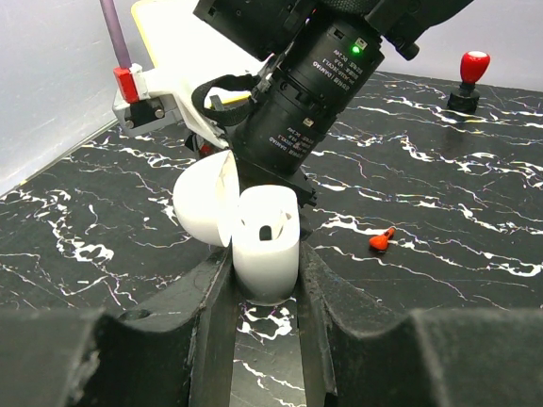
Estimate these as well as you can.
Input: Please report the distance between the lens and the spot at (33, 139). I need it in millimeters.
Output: around 502 millimeters
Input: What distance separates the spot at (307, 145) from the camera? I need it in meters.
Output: around 0.251 meters
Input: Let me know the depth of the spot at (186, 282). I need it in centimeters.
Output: around 10.1 centimeters
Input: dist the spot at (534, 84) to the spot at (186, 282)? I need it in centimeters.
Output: around 72.0 centimeters
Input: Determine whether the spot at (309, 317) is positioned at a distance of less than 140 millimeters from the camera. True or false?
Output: true
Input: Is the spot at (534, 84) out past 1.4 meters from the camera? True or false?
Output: false
